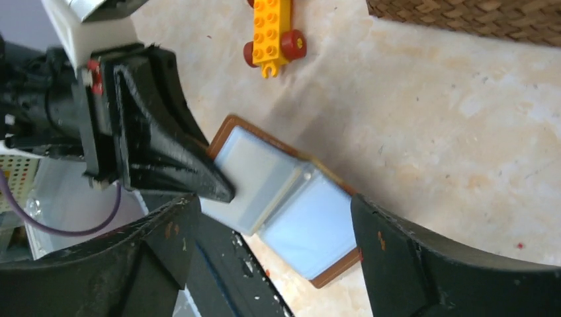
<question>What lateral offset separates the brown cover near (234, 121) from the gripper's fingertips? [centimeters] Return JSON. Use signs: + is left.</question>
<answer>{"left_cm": 2.8}</answer>
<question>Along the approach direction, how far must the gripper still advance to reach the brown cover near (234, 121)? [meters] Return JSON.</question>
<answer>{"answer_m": 0.070}</answer>
